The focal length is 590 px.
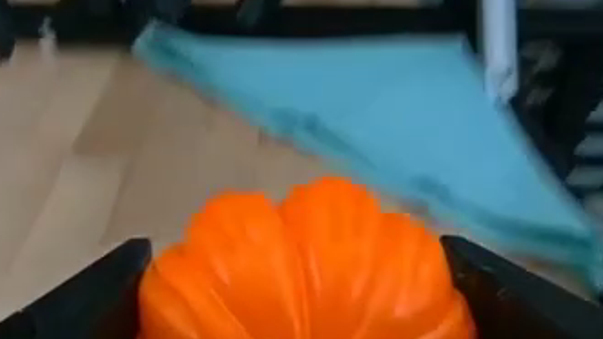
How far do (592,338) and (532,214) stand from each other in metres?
0.323

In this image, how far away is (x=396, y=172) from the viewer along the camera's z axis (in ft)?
1.375

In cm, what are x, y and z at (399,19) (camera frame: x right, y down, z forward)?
(9.6, -15.0, 60.3)

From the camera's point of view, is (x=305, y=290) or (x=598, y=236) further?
(x=598, y=236)

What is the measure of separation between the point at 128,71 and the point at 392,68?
24.3cm

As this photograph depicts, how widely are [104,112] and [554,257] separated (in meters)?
0.349

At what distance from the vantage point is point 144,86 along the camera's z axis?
0.519 m

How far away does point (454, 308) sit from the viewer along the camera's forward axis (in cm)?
8.8

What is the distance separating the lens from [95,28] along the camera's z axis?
57.8 centimetres

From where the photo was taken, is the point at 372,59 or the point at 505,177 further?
the point at 372,59

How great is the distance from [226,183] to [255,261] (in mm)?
330

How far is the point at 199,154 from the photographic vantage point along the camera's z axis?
0.437 m

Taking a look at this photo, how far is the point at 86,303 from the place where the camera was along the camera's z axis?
0.251ft

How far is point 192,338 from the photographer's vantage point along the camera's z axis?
0.258ft

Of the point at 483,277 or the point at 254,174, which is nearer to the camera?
the point at 483,277

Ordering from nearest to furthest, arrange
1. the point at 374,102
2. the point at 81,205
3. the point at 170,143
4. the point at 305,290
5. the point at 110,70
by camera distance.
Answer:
the point at 305,290 → the point at 81,205 → the point at 170,143 → the point at 374,102 → the point at 110,70

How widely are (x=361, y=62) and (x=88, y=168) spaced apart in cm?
26.4

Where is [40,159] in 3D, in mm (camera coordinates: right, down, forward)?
(-195, -7, 423)

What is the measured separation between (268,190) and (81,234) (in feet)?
0.418

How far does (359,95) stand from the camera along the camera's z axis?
1.635ft

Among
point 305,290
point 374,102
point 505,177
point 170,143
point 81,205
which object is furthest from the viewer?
point 374,102

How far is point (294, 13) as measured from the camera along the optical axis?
60.2 cm

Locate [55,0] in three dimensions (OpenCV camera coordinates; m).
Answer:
(-0.279, -0.191, 0.640)
